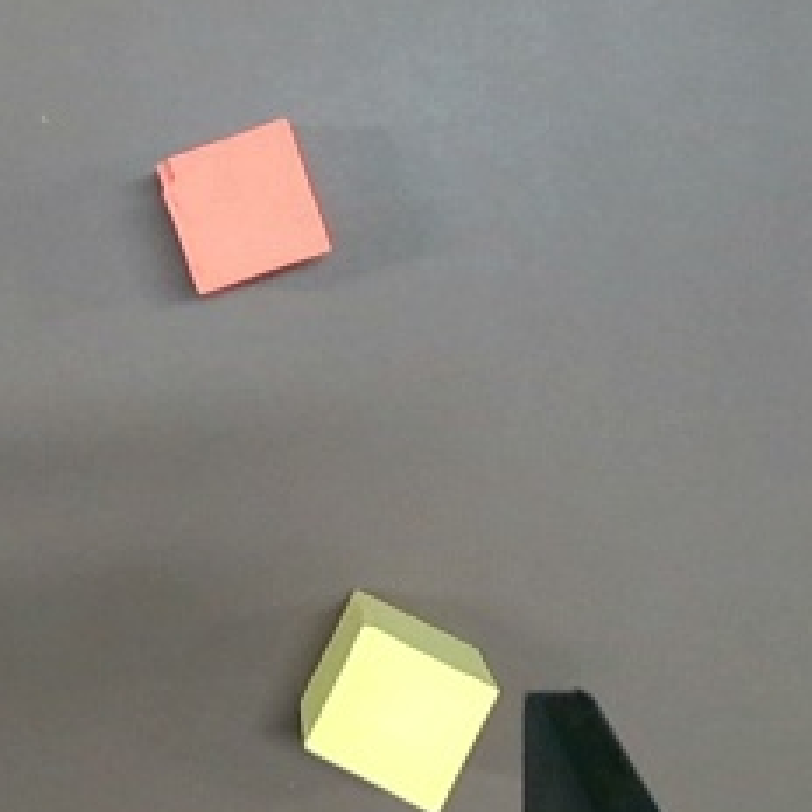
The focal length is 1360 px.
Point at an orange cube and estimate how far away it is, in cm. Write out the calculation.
Position in the image: (236, 194)
Edge pixels: (175, 229), (308, 184)
Span in the image = √((308 − 175)² + (229 − 184)²) = 140 px
Physical span ≈ 5.8 cm
Distance from the camera = focal length × physical span ÷ span in the image = 1360 × 5.8 ÷ 140 = 56.3 cm
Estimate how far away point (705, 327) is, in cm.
62.3
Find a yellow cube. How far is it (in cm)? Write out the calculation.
Position in the image: (400, 694)
Edge pixels: (361, 774), (434, 627)
Span in the image = √((434 − 361)² + (774 − 627)²) = 164 px
Physical span ≈ 7.0 cm
Distance from the camera = focal length × physical span ÷ span in the image = 1360 × 7.0 ÷ 164 = 58.0 cm
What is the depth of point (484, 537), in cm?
62.4
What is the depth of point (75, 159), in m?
0.63
